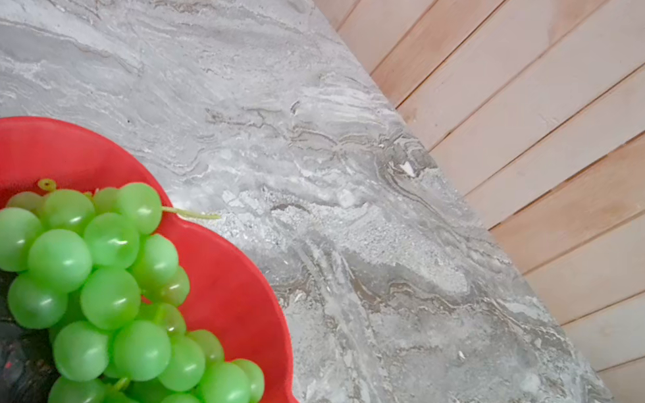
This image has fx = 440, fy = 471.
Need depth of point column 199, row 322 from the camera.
19 centimeters
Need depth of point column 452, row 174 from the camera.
63 centimeters
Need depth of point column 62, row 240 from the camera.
12 centimeters
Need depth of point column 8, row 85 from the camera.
23 centimeters
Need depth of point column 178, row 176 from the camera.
28 centimeters
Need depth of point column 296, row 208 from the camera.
34 centimeters
